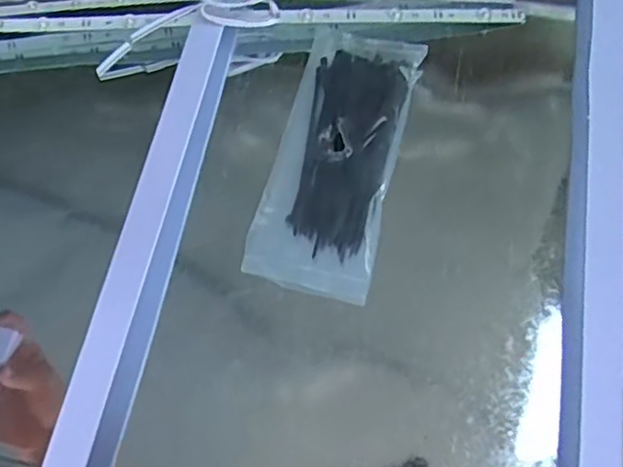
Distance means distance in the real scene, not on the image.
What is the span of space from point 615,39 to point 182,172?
1.165ft

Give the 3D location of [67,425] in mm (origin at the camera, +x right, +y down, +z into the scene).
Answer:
(-162, 127, 418)

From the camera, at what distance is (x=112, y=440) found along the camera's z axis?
16.76 inches

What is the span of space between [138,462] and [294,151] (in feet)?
0.84

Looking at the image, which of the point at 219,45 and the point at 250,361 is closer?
the point at 250,361

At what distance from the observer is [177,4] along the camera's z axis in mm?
539

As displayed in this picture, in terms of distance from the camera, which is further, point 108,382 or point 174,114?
point 174,114

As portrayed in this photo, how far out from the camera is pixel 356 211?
18.98 inches

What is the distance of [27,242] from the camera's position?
1.55 metres

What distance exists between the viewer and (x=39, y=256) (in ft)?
5.08

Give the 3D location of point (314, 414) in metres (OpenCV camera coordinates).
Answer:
(0.002, 0.129, 0.453)

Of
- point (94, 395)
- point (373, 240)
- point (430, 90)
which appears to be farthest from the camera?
point (430, 90)

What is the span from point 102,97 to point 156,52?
879 millimetres

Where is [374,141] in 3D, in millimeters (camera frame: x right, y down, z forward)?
(48, -72, 493)

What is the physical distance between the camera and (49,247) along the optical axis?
1547 mm

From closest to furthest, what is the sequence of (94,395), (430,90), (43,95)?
1. (94,395)
2. (430,90)
3. (43,95)

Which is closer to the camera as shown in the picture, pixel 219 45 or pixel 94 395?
pixel 94 395

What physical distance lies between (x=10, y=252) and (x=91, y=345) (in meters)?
1.26

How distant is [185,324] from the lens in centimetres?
46.6

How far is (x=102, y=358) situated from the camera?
43.8 cm

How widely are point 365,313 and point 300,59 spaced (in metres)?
0.23

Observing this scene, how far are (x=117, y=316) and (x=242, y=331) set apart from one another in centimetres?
9.0

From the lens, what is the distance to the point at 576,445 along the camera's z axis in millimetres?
408
